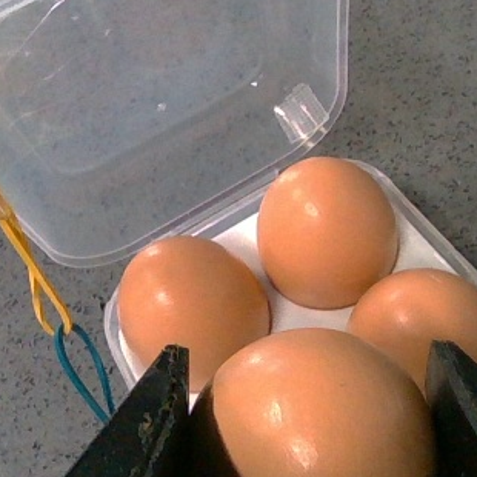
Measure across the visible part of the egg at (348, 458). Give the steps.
Physical size: about 3.5 cm
Opposite edges: (192, 456), (433, 460)
Size in pixels = sqrt((433 - 192)^2 + (460 - 456)^2) = 241 px
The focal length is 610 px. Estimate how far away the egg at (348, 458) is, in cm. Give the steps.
Distance from the camera = focal length * physical size / size in pixels = 610 * 3.5 / 241 = 8.9 cm
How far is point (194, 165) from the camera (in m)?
0.244
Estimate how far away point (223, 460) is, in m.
0.087
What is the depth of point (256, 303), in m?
0.168
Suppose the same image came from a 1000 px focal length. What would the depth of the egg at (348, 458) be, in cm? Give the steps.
Distance from the camera = focal length * physical size / size in pixels = 1000 * 3.5 / 241 = 14.5 cm
